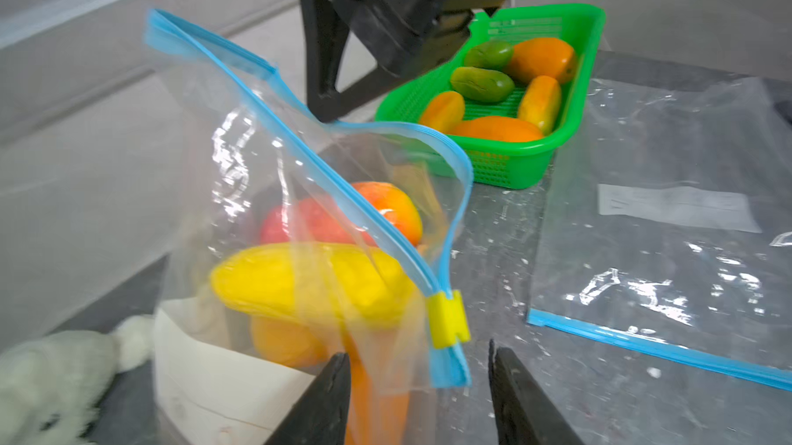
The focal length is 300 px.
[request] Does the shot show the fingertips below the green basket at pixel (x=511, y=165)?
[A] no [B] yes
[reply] [B]
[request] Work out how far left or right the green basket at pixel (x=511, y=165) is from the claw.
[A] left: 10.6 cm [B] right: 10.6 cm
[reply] [B]
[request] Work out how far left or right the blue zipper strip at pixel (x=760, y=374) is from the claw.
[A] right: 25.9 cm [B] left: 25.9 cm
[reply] [A]
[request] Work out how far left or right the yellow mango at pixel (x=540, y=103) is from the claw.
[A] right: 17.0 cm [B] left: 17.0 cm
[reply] [A]
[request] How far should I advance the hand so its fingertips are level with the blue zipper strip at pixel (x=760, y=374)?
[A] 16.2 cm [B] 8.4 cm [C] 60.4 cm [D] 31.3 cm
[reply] [B]
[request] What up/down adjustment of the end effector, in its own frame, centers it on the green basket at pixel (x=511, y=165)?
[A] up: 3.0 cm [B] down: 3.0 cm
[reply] [B]
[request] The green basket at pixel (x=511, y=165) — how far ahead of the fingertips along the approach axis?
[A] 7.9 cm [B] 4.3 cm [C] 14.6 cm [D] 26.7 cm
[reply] [D]
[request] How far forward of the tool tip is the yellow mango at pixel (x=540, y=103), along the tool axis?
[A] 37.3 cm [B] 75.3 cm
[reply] [A]
